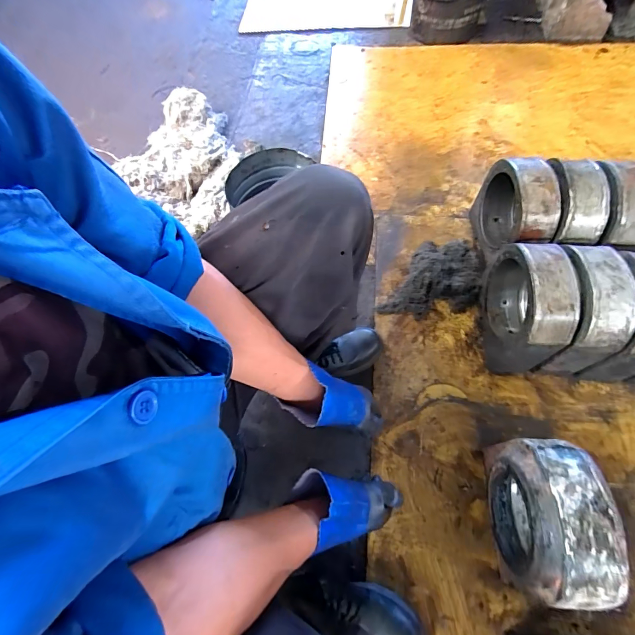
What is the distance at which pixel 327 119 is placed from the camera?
1.237 metres

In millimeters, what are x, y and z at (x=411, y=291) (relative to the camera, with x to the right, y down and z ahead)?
(234, -65, 884)

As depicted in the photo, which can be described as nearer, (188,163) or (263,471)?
(263,471)

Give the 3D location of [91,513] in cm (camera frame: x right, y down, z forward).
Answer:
(-11.9, 10.3, 18.6)

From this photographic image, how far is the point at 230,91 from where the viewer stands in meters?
1.390

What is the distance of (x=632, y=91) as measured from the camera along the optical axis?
3.977 feet

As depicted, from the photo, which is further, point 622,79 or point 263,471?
point 622,79

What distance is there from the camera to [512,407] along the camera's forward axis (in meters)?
0.779

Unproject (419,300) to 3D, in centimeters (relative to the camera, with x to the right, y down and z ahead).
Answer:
(25.3, -4.2, 87.8)

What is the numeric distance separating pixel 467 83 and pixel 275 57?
30.59 inches

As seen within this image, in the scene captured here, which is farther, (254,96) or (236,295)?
(254,96)

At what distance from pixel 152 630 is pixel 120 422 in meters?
0.157

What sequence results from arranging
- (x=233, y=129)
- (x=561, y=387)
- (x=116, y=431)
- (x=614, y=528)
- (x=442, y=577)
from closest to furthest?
(x=116, y=431) → (x=614, y=528) → (x=442, y=577) → (x=561, y=387) → (x=233, y=129)

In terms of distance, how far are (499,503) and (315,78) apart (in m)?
1.511

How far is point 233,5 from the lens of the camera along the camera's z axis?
1.792 m

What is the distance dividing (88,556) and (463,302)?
0.873 m

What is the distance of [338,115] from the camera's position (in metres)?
1.247

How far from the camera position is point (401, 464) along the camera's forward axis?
0.743m

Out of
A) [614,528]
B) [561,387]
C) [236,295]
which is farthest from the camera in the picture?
[561,387]

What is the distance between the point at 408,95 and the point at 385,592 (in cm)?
147.0

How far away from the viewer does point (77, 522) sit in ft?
0.581

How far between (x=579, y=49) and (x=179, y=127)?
1.489m

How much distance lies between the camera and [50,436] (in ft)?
0.500
